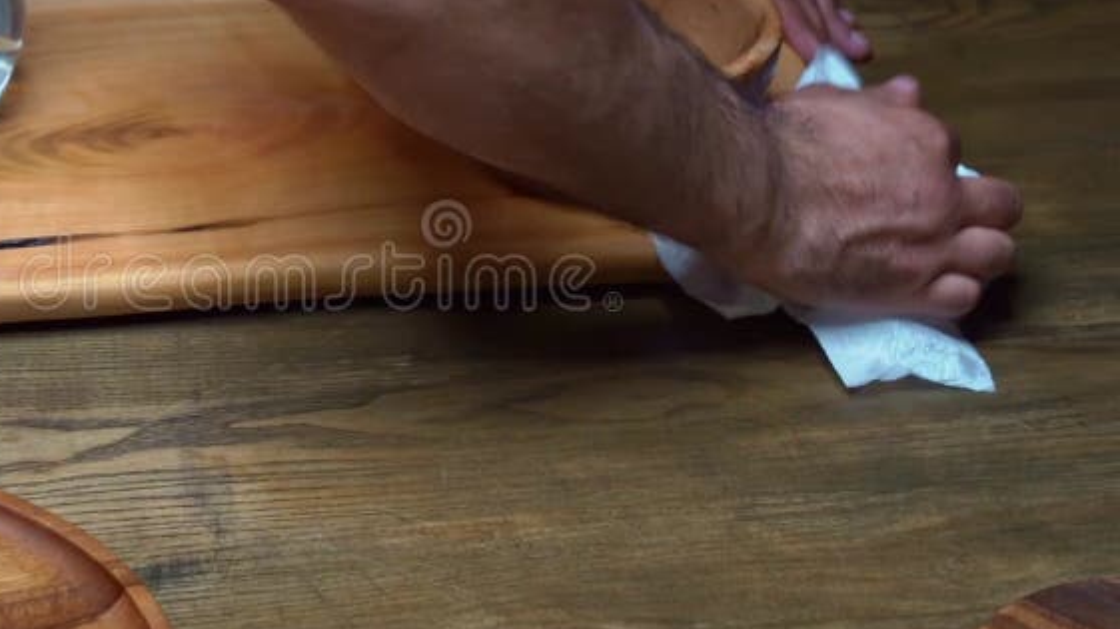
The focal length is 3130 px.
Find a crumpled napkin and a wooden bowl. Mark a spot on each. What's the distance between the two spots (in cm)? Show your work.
Crumpled napkin: pixel (831, 328), depth ≈ 128.7 cm
Wooden bowl: pixel (701, 4), depth ≈ 137.4 cm
Difference across the image ≈ 14.6 cm
Depth difference = 137.4 - 128.7 = 8.7 cm
Straight-line distance = √(difference across the image² + depth difference²) = √(14.6² + 8.7²) = 17.0 cm
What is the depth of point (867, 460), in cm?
121.5
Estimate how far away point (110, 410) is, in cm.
123.0
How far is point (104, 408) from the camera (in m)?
1.23
